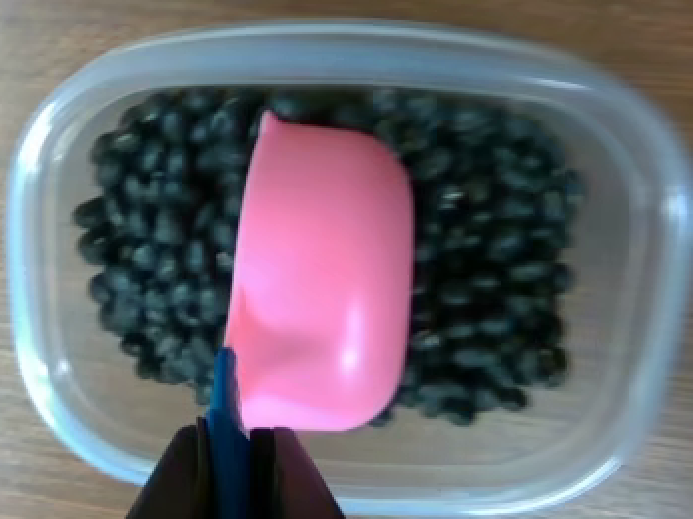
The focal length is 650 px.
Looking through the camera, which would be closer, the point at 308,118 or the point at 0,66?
the point at 308,118

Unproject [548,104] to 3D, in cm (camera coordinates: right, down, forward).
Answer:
(4.8, -3.8, 16.4)

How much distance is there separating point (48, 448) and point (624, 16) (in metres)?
0.256

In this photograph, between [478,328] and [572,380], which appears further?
[572,380]

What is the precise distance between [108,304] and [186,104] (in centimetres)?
6.2

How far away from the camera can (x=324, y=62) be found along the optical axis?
0.457ft

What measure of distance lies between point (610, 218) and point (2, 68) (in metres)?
0.192

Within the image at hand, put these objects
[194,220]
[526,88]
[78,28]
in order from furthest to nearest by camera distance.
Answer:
1. [78,28]
2. [194,220]
3. [526,88]

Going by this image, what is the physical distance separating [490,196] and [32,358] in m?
0.128

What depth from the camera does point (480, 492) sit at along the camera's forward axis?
17.9 centimetres

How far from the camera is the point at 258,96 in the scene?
0.167m

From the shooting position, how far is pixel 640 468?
264 mm

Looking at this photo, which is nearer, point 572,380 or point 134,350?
point 134,350

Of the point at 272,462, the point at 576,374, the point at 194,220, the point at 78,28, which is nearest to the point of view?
the point at 272,462

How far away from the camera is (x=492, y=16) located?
20.9cm

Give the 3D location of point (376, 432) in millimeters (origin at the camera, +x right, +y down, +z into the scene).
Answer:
(10, 65, 252)

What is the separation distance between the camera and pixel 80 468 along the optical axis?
0.825 ft

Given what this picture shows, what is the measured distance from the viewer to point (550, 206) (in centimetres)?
18.3

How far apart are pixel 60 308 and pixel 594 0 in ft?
0.603

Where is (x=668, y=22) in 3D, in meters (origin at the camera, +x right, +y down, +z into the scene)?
(0.098, -0.074, 0.214)

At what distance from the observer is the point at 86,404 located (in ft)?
0.553

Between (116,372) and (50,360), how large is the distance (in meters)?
0.076

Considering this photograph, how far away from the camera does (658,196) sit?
0.158m
